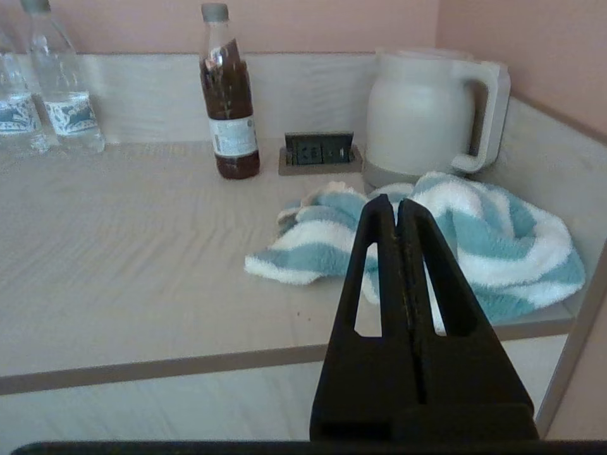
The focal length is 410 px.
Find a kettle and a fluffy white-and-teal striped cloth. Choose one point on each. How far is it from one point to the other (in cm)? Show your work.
Kettle: at (422, 97), depth ~ 47.7 cm
Fluffy white-and-teal striped cloth: at (506, 237), depth ~ 31.5 cm
Offset across the image ~ 16.8 cm
Depth offset = 47.7 - 31.5 = 16.2 cm
Distance = sqrt(offset across the image**2 + depth offset**2) = sqrt(16.8**2 + 16.2**2) = 23.3 cm
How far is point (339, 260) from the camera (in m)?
0.391
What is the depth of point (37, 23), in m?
0.585
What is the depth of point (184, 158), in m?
0.683
